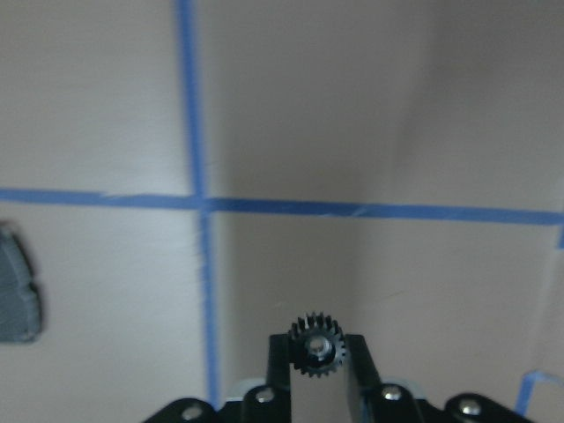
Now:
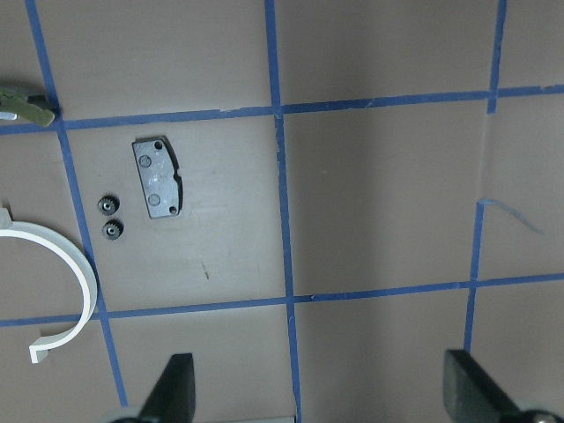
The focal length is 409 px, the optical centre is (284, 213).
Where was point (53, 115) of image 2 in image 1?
out of view
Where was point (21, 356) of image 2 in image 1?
out of view
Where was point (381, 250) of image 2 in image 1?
hidden
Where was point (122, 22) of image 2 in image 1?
out of view
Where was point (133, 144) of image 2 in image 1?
out of view
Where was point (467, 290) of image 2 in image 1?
out of view
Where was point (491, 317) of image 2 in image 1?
out of view
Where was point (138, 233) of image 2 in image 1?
out of view
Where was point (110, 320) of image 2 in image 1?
out of view
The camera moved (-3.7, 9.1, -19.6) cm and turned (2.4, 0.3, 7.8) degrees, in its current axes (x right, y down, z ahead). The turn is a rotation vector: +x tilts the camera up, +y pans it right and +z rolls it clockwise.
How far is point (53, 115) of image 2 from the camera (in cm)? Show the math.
Match in image 1: out of view, so can't triangulate
Depth ≈ 43.4 cm
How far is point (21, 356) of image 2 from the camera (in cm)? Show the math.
Match in image 1: out of view, so can't triangulate
Depth ≈ 51.9 cm
